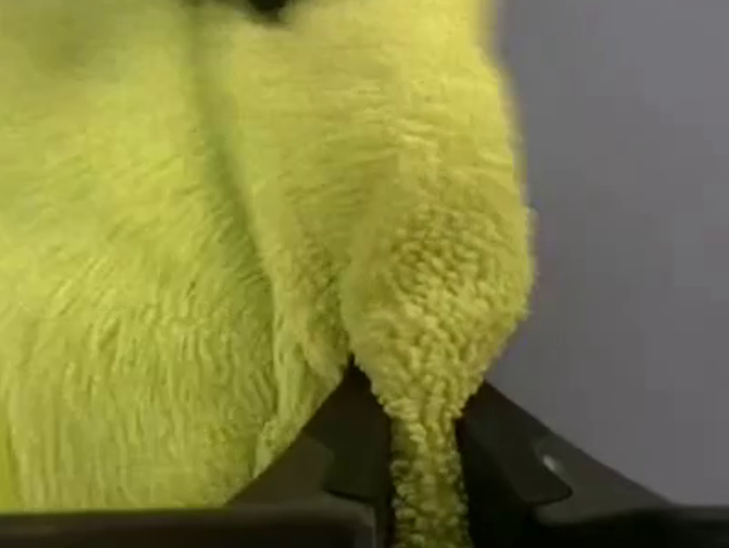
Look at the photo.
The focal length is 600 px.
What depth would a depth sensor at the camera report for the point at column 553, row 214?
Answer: 107mm.
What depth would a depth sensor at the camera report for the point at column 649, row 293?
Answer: 107mm.
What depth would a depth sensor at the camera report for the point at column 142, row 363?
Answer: 102mm.
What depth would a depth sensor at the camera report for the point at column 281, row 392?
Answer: 102mm.
